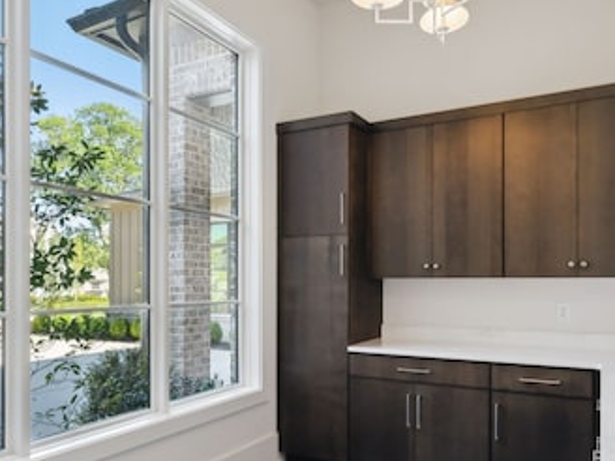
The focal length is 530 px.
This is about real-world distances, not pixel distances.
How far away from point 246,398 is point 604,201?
2.48 meters

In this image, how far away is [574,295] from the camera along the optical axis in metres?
3.40

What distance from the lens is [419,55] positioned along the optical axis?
410 cm

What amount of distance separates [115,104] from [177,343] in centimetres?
133

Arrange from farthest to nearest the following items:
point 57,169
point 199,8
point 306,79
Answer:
point 306,79 > point 199,8 > point 57,169

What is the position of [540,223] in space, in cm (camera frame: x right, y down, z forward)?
(143, -3, 323)

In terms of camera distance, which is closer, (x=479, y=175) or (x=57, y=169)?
(x=57, y=169)

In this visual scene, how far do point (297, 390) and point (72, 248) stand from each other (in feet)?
6.11

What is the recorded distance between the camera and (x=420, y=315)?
388 cm

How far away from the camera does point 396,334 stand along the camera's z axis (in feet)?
12.9

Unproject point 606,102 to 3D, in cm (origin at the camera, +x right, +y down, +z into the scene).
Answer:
(173, -73, 312)

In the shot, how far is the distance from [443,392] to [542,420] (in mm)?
565

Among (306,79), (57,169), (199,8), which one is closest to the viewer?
(57,169)

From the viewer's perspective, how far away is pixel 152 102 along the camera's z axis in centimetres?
291

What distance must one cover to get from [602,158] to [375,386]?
193 centimetres

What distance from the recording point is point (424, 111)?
406 centimetres

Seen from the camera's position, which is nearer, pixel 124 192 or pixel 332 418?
pixel 124 192

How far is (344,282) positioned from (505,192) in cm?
117

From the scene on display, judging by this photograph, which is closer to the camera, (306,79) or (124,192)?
(124,192)

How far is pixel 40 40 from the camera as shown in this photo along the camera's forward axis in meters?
2.41

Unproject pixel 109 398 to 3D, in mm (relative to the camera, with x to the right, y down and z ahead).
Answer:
(-978, 837, 2556)

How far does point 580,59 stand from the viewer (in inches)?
141

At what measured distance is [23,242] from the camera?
2184 mm
